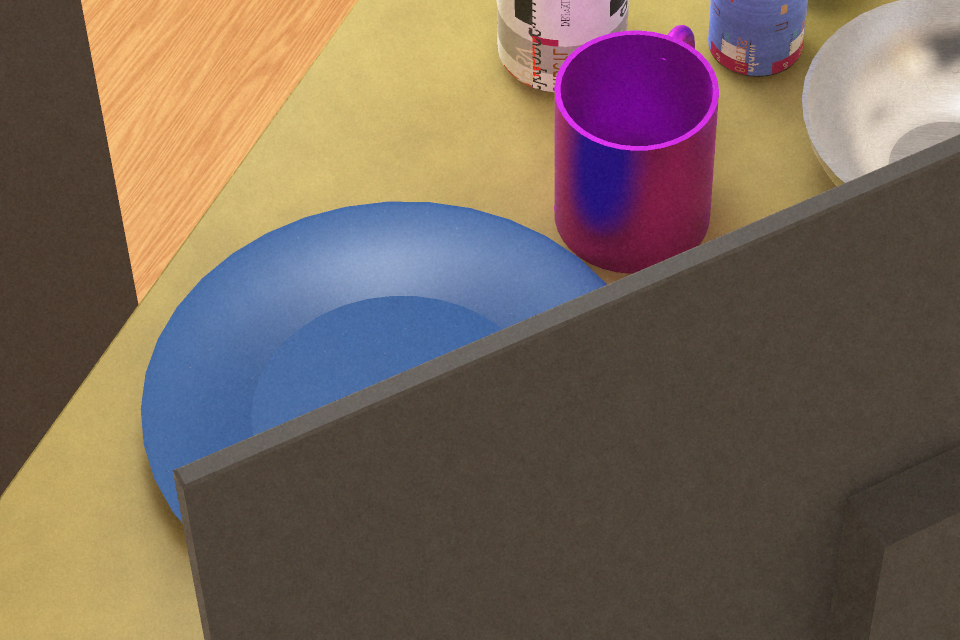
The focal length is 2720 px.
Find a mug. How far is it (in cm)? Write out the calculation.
Position in the image: (626, 184)
Edges: (554, 149), (714, 149)
Size in the image = 714 - 554 = 160 px
Physical size: about 8.1 cm
Depth = focal length * physical size / size in the image = 2720 * 8.1 / 160 = 137.7 cm
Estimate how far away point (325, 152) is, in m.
1.483
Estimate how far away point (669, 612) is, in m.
0.996
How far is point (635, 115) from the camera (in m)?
1.448
